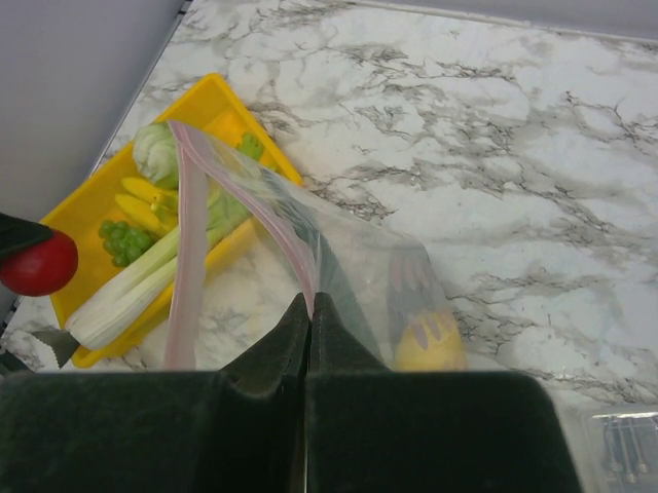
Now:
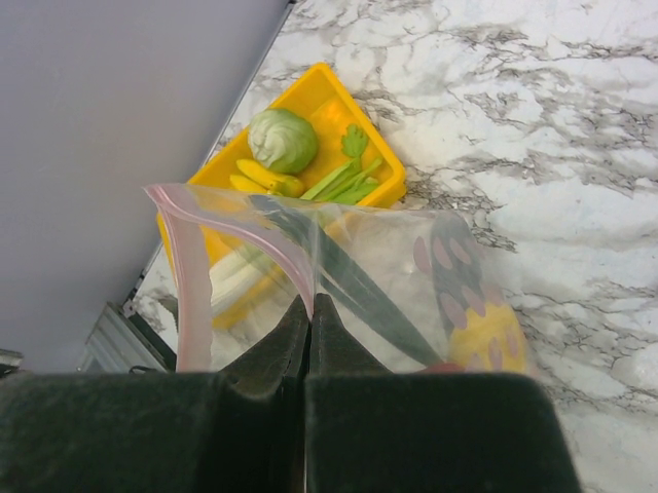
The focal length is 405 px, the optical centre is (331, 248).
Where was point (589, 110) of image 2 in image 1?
[463, 122]
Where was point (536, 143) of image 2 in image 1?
[420, 152]
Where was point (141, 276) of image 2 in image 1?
[12, 308]
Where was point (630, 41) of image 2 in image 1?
[491, 64]
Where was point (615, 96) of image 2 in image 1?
[482, 110]
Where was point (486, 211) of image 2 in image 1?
[380, 216]
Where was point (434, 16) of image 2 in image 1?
[323, 34]
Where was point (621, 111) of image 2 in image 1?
[488, 124]
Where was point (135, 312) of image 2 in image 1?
[5, 351]
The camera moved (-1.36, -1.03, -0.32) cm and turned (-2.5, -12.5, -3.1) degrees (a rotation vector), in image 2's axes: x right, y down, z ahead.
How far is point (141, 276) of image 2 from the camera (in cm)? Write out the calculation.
Match in image 1: (12, 308)
Lens distortion: small
Corrected for the turn = (12, 308) rotated by (2.5, 12.5, 3.1) degrees = (135, 271)
Shift in x = 135 - 141 = -6 px, too small to triangulate
Depth ≈ 78.8 cm
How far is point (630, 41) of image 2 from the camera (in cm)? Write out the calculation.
Match in image 1: (491, 64)
Lens distortion: small
Corrected for the turn = (491, 64) rotated by (2.5, 12.5, 3.1) degrees = (622, 30)
Shift in y = 30 - 41 = -11 px
Pixels from centre = 30 - 248 = -218 px
Depth = (focal length * move down - pixels from centre * move ahead) / shift = (405 * (-1.03) - (-218) * (-0.32)) / (-11) = (-417.15 - 69.76) / (-11) = -486.91 / (-11) = 44.3 cm
